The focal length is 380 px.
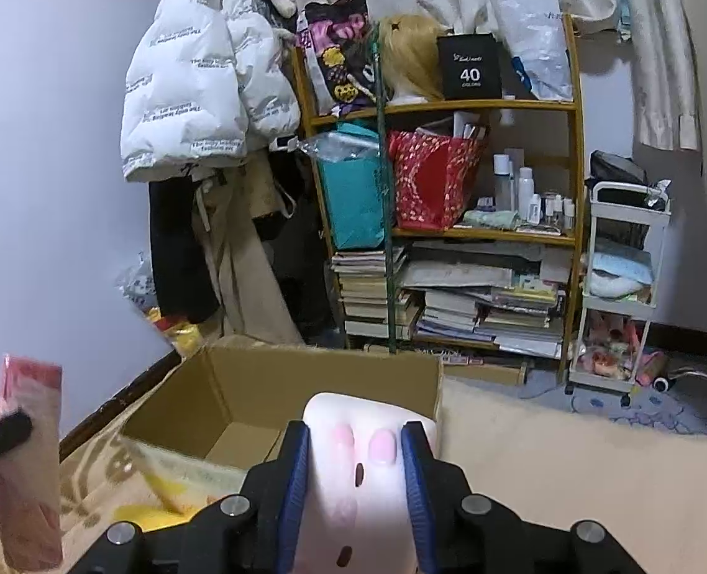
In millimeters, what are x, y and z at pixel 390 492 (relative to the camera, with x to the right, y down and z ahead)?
(10, 56, 94)

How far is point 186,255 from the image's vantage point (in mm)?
1011

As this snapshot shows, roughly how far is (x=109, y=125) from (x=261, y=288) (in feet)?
2.54

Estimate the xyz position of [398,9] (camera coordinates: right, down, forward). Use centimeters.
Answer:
(12.6, -81.4, 89.7)

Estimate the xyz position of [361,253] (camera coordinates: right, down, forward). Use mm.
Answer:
(21, -91, 1044)

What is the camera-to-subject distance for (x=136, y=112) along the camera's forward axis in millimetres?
706

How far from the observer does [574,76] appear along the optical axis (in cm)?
64.6

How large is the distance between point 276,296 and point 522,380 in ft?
2.48

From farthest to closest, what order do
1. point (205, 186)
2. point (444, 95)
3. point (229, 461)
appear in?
point (205, 186) → point (444, 95) → point (229, 461)

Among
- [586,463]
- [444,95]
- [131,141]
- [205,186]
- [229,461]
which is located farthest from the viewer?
[205,186]

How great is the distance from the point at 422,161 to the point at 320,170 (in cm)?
25.8

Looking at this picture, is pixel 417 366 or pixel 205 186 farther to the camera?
pixel 205 186

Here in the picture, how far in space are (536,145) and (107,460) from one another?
3.973ft

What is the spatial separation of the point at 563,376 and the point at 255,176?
1.04 m

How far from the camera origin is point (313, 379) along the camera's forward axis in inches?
13.97

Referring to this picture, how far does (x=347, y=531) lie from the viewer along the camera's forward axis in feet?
0.30

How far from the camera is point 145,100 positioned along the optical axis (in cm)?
70.1

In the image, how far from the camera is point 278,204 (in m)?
1.12

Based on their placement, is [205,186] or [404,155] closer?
[404,155]

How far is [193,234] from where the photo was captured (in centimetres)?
101.1

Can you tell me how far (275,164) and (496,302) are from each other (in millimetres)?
754

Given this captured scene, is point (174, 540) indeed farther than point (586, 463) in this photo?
No

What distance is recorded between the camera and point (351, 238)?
1.03 metres
